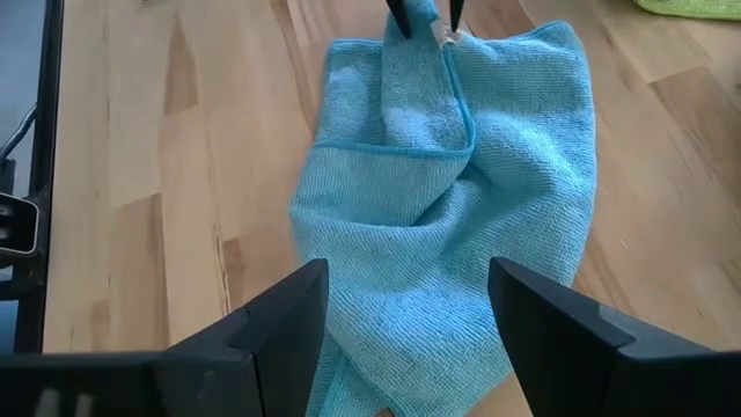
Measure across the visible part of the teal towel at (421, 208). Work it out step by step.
True size ≈ 17.3 cm
Endpoints: (291, 208), (592, 208)
Size in the image = 592 − 291 = 301 px
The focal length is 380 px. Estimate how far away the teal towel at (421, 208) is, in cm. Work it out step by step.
Distance = focal length × true size ÷ size in the image = 380 × 17.3 ÷ 301 = 21.8 cm
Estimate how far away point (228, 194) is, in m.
0.28
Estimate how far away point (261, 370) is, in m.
0.06
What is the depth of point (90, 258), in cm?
27.9
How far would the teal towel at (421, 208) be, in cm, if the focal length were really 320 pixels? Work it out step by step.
Distance = focal length × true size ÷ size in the image = 320 × 17.3 ÷ 301 = 18.4 cm
